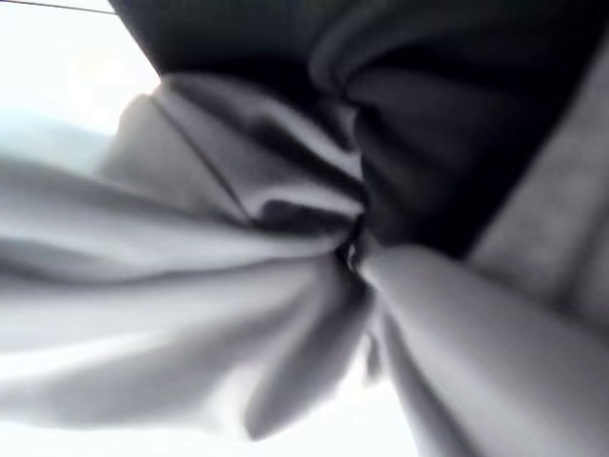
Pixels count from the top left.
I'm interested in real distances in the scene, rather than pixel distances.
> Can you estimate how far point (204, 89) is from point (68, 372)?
8.0 centimeters
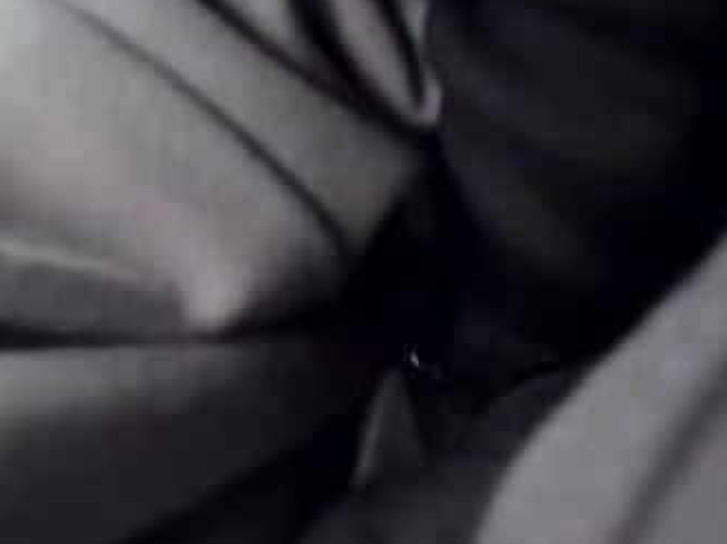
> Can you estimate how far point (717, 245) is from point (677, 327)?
2.5 centimeters
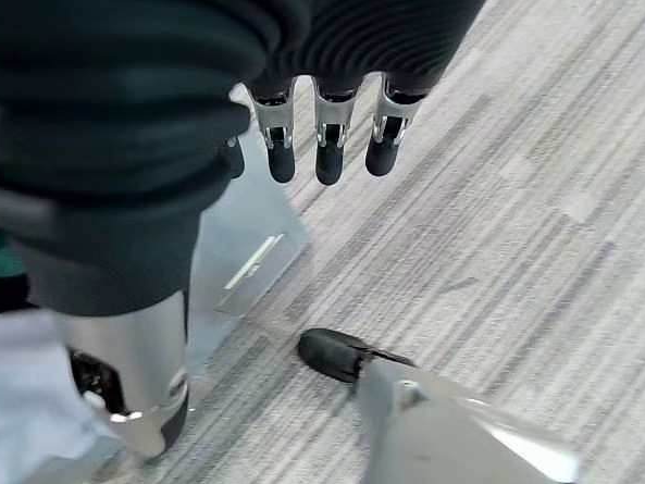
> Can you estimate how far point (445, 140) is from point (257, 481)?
60.8 centimeters
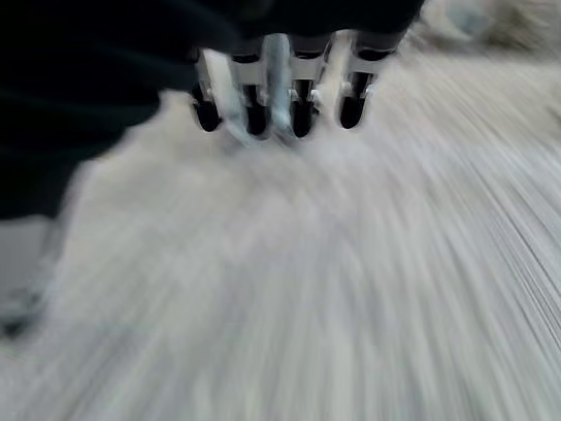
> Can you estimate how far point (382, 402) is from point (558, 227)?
86.7 centimeters
